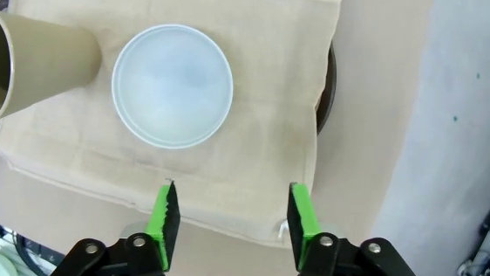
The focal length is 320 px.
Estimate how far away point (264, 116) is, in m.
0.334
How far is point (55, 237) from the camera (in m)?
0.439
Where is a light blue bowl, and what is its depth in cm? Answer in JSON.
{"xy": [171, 72], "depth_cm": 33.3}
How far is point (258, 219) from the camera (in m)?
0.358
